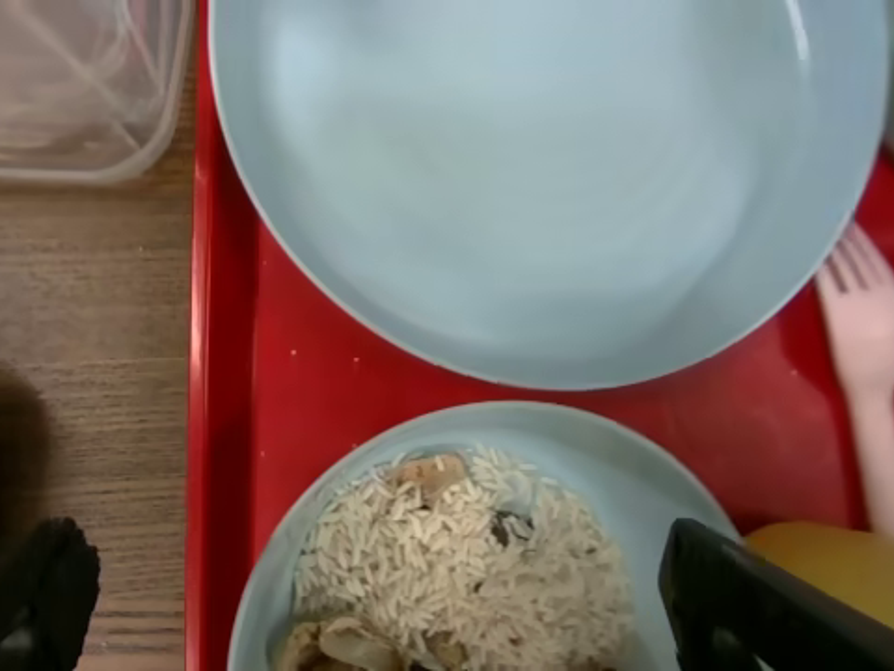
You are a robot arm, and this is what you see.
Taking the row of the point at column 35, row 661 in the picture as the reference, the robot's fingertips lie above it.
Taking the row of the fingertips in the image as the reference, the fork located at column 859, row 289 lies above it.
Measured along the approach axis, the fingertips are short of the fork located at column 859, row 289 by 3.8 inches.
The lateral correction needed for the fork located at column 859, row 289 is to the right.
